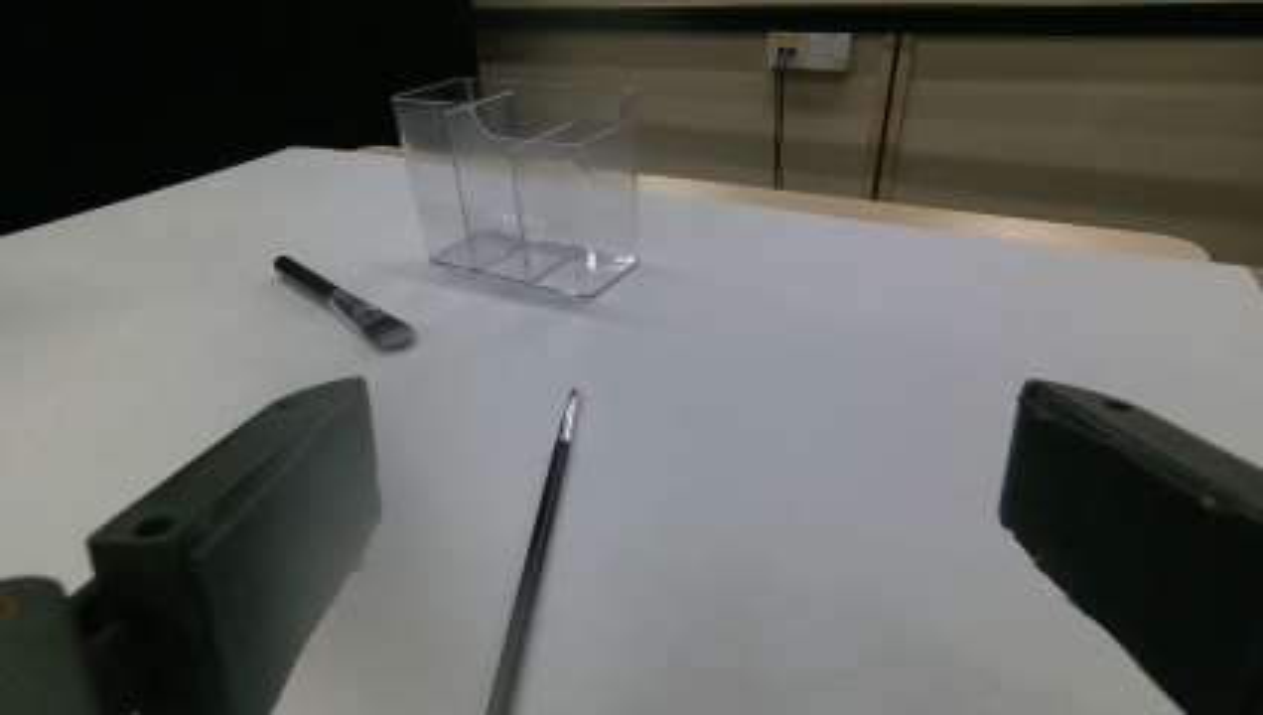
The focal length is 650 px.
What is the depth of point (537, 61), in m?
1.656
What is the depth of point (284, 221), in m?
0.486
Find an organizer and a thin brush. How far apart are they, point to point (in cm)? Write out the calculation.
Organizer: pixel (519, 147), depth ~ 32.5 cm
Thin brush: pixel (373, 323), depth ~ 32.7 cm
Difference in the image plane ~ 11.6 cm
Depth difference = 32.7 - 32.5 = 0.2 cm
Straight-line distance = sqrt(difference in the image plane**2 + depth difference**2) = sqrt(11.6**2 + 0.2**2) = 11.6 cm
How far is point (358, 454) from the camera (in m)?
0.086
